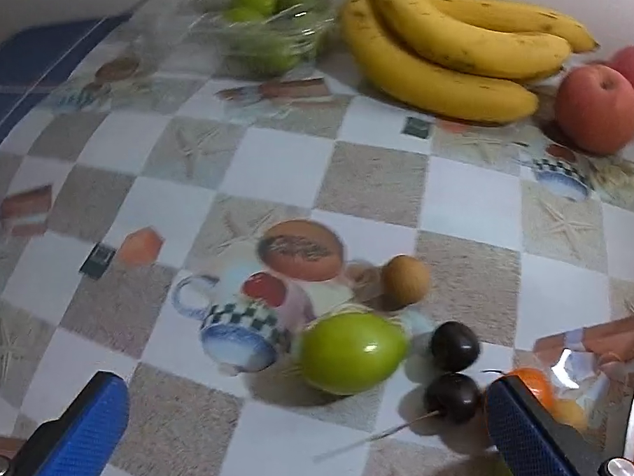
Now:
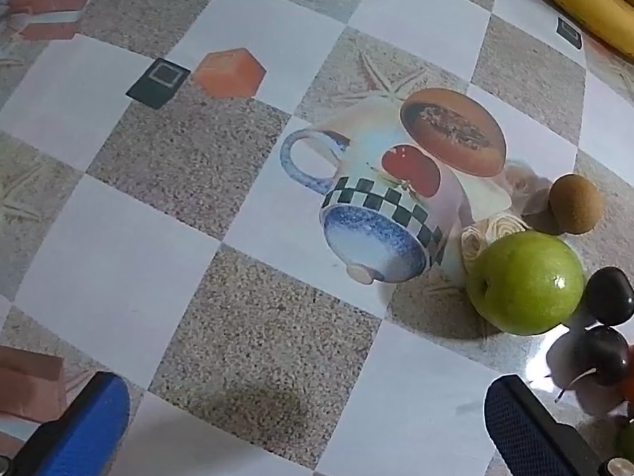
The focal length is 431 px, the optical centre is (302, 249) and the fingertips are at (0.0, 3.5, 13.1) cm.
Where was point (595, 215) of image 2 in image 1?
[422, 284]
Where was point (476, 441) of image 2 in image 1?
out of view
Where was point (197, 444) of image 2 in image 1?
out of view
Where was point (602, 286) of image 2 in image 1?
[439, 341]
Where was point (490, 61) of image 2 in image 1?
[331, 184]
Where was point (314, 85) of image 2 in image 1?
[195, 243]
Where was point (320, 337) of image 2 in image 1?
[203, 415]
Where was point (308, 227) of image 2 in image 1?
[192, 343]
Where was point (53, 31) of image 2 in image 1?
[31, 230]
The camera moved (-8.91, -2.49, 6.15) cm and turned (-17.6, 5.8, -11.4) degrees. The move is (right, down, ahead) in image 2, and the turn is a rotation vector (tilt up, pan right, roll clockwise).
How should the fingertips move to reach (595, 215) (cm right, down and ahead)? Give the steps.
In image 1: (422, 284)
Lens distortion: too large to triangulate
Estimated depth ≈ 15.8 cm
Right of the camera ≈ 12.9 cm
Down from the camera ≈ -1.5 cm
Offset = (right, down, depth) - fingertips = (12.9, -1.5, 15.8) - (0.0, 3.5, 13.1) = (12.9, -5.0, 2.7) cm
Between the fingers? no
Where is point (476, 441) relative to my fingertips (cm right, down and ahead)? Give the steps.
In image 1: out of view, so can't triangulate
Estimated depth ≈ 14.8 cm
Right of the camera ≈ 6.8 cm
Down from the camera ≈ 7.6 cm
Offset = (right, down, depth) - fingertips = (6.8, 7.6, 14.8) - (0.0, 3.5, 13.1) = (6.8, 4.1, 1.7) cm
Between the fingers? no
